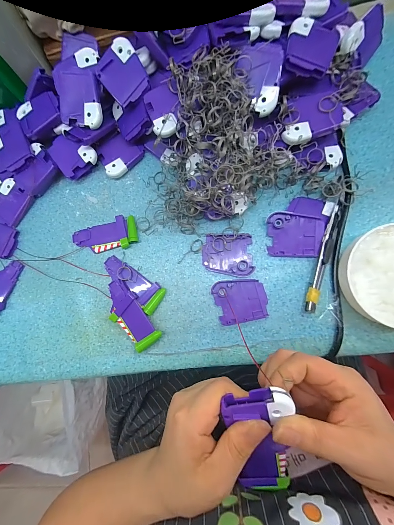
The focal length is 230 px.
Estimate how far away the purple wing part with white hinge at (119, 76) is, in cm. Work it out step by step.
Edges: (106, 50), (140, 97)
True size across the line of sight ≈ 6.9 cm
Apparent size = √((140 − 106)² + (97 − 50)²) = 58 px
Distance from the camera = focal length × true size / apparent size = 230 × 6.9 / 58 = 27.4 cm
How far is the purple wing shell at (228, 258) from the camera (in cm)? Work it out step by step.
Edges: (201, 257), (252, 257)
True size across the line of sight ≈ 6.3 cm
Apparent size = 252 − 201 = 51 px
Distance from the camera = focal length × true size / apparent size = 230 × 6.3 / 51 = 28.4 cm
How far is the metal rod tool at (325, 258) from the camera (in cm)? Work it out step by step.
Edges: (338, 204), (308, 312)
True size across the line of sight ≈ 12.9 cm
Apparent size = √((338 − 308)² + (312 − 204)²) = 112 px
Distance from the camera = focal length × true size / apparent size = 230 × 12.9 / 112 = 26.5 cm
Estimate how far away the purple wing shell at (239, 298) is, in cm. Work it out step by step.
Edges: (214, 302), (268, 302)
True size across the line of sight ≈ 6.4 cm
Apparent size = 268 − 214 = 54 px
Distance from the camera = focal length × true size / apparent size = 230 × 6.4 / 54 = 27.3 cm
